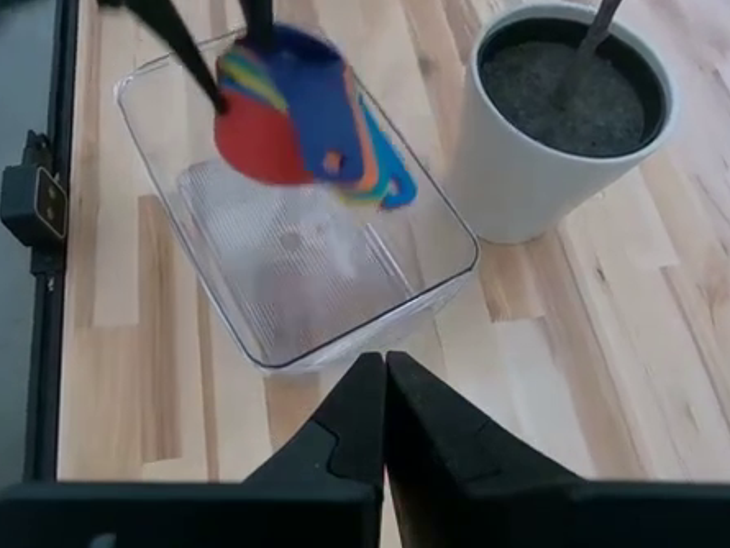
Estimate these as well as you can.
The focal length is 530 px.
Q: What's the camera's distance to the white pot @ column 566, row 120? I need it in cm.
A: 35.1
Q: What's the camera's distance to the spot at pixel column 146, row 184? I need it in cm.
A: 43.2
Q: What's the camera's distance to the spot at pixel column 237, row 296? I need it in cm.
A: 40.0
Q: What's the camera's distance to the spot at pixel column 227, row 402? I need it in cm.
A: 36.5
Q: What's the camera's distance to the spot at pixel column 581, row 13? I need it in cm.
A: 37.2
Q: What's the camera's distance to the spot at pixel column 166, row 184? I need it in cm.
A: 43.5
